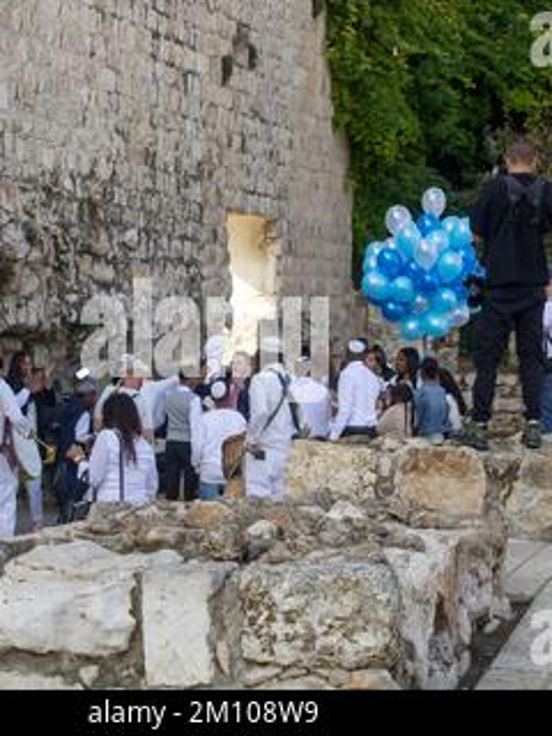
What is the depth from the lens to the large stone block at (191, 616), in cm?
571.9
